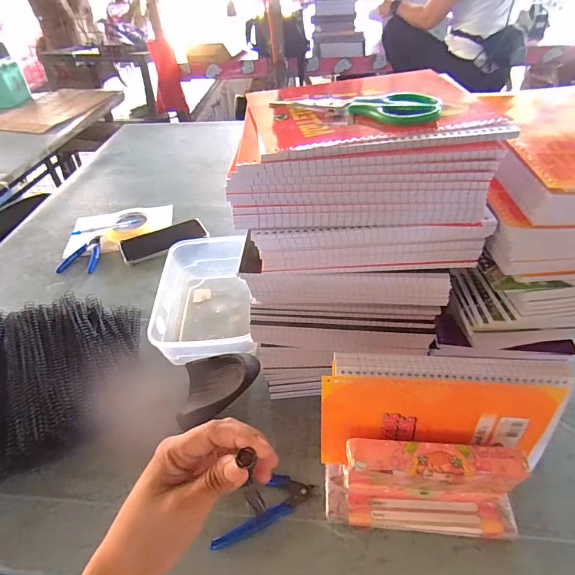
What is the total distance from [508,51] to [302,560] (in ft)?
6.739

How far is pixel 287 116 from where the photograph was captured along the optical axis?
337mm

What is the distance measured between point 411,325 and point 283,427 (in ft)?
0.707

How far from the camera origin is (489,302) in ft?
1.223

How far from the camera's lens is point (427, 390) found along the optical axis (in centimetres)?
32.7

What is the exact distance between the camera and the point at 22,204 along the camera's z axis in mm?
1546

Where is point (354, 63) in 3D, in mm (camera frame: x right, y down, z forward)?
(344, -1155, 1958)

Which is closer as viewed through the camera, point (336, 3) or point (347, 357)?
point (347, 357)

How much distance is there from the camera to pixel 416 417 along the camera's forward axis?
349mm

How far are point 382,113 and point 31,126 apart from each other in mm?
2357

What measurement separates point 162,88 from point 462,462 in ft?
7.833

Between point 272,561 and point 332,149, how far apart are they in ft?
1.297

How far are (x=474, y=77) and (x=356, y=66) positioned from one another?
57.3 centimetres

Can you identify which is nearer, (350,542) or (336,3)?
(350,542)

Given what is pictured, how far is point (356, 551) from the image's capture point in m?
0.385

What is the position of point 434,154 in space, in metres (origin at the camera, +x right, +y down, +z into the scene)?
(0.108, -0.098, 0.280)

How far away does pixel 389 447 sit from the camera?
343 mm

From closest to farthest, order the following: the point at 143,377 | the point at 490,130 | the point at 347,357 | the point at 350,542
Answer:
the point at 490,130 → the point at 347,357 → the point at 350,542 → the point at 143,377

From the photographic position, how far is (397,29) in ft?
6.270

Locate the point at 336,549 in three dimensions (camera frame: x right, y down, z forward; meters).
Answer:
(0.050, 0.267, 0.387)

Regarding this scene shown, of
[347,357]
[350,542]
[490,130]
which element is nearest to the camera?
[490,130]

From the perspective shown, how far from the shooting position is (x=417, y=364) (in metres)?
0.330
